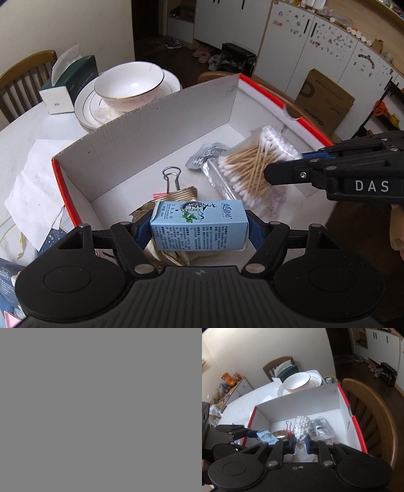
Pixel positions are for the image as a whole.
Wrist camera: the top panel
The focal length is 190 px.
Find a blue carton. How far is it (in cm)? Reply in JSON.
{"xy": [198, 224], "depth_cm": 12.4}
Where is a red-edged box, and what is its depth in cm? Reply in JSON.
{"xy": [151, 126], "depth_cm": 22.5}
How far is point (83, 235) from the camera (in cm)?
7.6
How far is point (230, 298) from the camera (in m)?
0.044
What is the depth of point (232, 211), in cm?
13.5
